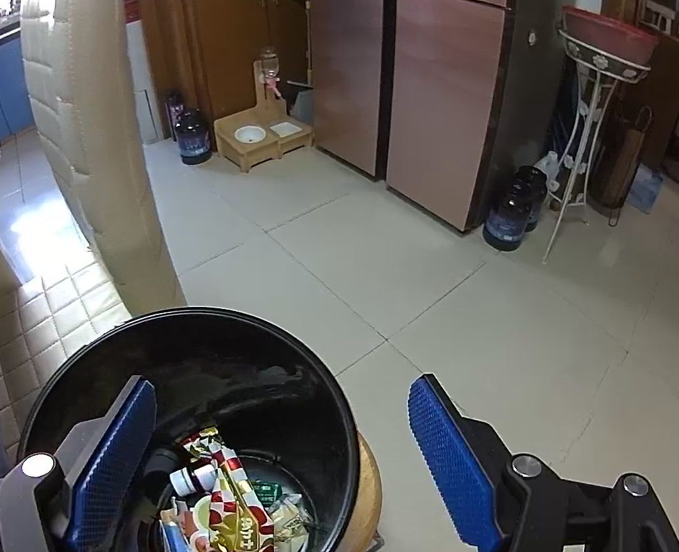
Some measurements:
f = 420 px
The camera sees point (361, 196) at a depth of 5 ft.
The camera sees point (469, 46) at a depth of 3 ft.
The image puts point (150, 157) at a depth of 6 ft.
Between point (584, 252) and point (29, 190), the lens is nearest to point (584, 252).
